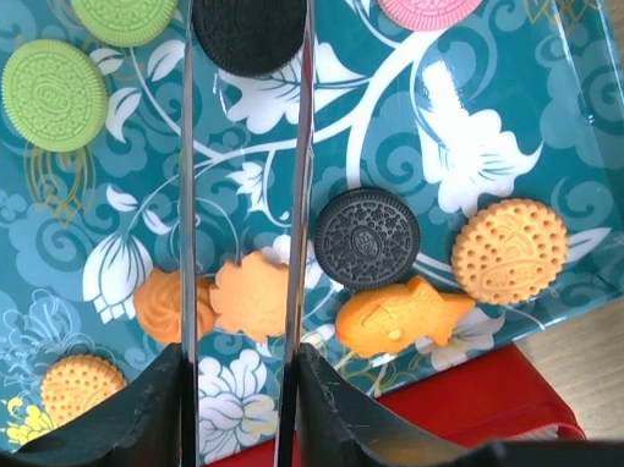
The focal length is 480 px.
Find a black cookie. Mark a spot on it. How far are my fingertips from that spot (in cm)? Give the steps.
Where the fingertips would meet: pixel (240, 354), depth ≈ 14.9 cm
Black cookie: pixel (366, 243), depth ≈ 20.6 cm
Forward = object depth − fingertip depth = 20.6 − 14.9 = 5.7 cm
Right of the fingertips ≈ 5.4 cm
Down from the fingertips ≈ -4.1 cm
Total distance = √(forward² + right² + down²) = √(5.7² + 5.4² + (-4.1)²) = 8.9 cm
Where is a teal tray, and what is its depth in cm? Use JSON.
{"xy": [1, 253], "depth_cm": 23.7}
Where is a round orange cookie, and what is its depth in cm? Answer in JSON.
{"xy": [509, 251], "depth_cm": 20.5}
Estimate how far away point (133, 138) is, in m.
0.209
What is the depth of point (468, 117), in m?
0.196
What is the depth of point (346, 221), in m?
0.203
